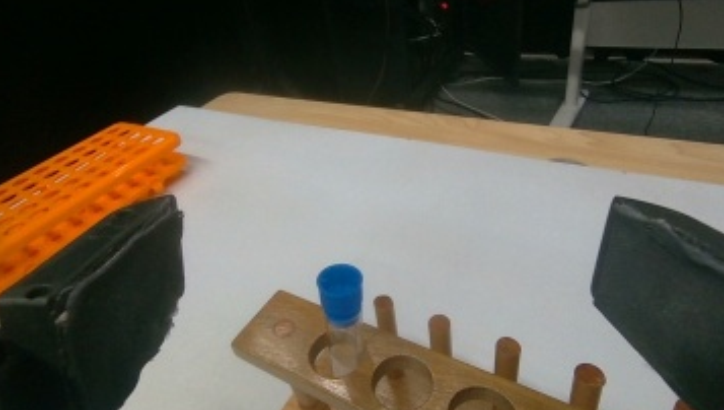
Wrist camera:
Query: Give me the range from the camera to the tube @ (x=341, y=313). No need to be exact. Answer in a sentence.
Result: Its depth is about 6 inches.
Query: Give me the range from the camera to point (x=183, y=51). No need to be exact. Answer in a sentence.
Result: Its depth is about 54 inches.
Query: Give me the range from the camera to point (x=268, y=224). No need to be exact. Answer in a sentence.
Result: Its depth is about 16 inches.
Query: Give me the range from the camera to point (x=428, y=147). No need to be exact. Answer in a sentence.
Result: Its depth is about 18 inches.
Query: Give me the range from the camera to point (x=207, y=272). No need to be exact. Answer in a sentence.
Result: Its depth is about 14 inches.
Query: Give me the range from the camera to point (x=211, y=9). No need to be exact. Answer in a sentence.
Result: Its depth is about 57 inches.
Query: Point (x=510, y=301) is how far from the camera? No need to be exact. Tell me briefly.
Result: Roughly 11 inches from the viewpoint.
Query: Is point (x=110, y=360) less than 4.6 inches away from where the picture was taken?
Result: yes
